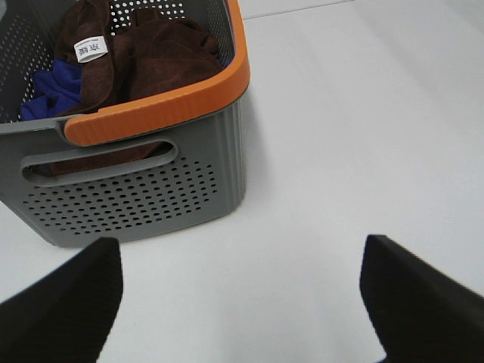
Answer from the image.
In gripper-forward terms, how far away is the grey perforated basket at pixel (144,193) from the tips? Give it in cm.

21.0cm

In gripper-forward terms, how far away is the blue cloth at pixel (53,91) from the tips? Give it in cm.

35.8cm

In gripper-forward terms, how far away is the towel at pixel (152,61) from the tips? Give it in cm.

35.3cm

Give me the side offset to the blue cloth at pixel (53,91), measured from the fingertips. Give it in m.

left 0.221m

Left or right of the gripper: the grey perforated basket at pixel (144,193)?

left

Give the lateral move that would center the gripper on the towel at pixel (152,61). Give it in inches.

left 3.9in

